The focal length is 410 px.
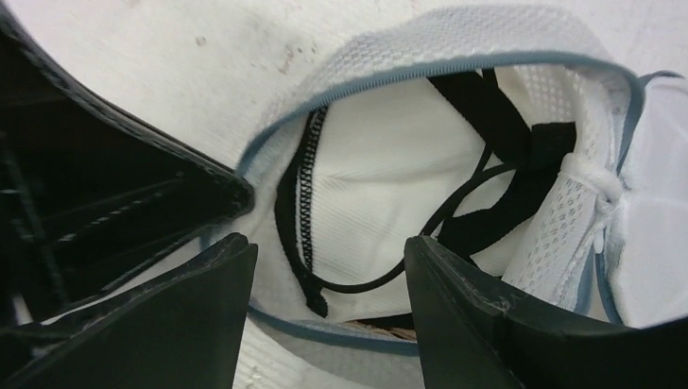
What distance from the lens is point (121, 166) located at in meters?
0.13

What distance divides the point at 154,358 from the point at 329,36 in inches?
9.84

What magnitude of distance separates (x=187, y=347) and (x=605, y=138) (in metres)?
0.19

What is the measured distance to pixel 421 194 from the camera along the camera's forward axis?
255 millimetres

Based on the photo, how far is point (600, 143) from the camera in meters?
0.18

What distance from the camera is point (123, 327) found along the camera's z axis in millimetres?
65

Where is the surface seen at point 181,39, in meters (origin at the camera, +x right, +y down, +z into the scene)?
(-0.110, -0.106, 0.275)

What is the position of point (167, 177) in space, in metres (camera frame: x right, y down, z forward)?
(-0.061, -0.006, 0.141)

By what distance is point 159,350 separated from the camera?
71 mm

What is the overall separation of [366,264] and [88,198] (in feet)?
0.52

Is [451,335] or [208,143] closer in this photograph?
[451,335]

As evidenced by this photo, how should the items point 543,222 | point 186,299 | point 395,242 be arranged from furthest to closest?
point 395,242
point 543,222
point 186,299

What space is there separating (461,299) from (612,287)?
161 millimetres

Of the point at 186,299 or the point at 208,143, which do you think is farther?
the point at 208,143

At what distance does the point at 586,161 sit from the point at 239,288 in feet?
0.51

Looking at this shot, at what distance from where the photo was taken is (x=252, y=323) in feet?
0.78

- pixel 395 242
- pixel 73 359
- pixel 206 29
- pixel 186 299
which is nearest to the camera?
pixel 73 359

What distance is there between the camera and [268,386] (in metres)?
0.23

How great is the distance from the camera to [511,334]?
6.3cm

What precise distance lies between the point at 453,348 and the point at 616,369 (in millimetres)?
51

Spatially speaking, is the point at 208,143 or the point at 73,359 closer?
the point at 73,359

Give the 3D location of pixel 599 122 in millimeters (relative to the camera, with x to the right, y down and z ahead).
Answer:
(113, -32, 182)

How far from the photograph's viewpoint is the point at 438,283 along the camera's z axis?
0.346 feet
